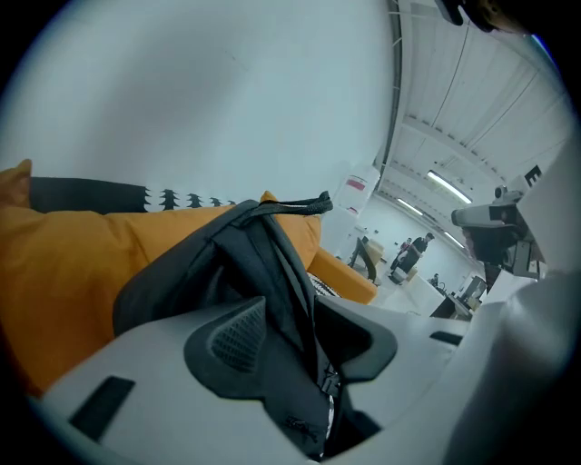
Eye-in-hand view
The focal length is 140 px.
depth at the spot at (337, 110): 641 millimeters
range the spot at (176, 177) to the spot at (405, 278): 5509 millimeters
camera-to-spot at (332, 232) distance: 1318 millimeters
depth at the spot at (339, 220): 1275 millimeters
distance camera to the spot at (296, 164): 667 millimeters
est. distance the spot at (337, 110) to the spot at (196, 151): 812 millimeters
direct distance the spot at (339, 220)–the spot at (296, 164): 789 millimeters
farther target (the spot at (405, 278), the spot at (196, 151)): The spot at (405, 278)
